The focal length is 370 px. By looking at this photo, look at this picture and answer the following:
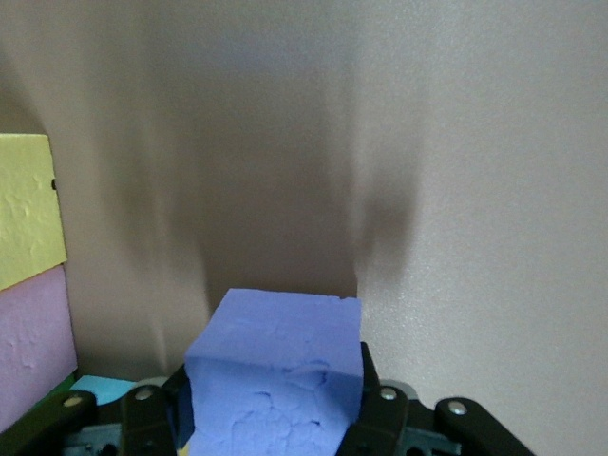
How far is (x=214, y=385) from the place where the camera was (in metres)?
0.121

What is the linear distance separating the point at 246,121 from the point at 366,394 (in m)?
0.117

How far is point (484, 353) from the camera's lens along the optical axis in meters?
0.176

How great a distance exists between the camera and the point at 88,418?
0.332ft

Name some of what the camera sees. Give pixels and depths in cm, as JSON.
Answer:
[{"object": "dimpled foam purple cube", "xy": [276, 375], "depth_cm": 11.7}]

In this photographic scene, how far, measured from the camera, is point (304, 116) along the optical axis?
0.511 feet

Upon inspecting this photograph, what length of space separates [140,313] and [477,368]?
17.1 cm

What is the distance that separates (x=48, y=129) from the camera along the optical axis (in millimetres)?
168

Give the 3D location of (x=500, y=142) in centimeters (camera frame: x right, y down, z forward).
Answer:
(8.0, -3.7, 15.1)

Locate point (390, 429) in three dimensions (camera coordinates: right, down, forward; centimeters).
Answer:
(2.1, 5.0, 9.2)

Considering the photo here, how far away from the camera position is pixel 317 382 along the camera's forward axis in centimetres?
11.6

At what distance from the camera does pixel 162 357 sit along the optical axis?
0.194 meters

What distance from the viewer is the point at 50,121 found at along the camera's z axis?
167 millimetres

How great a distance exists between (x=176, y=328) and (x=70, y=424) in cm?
9.2

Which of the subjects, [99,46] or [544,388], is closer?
[99,46]

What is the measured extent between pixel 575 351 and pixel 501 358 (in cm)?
3.3

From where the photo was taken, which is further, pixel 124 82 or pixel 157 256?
pixel 157 256

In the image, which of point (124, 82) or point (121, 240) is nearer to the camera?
point (124, 82)
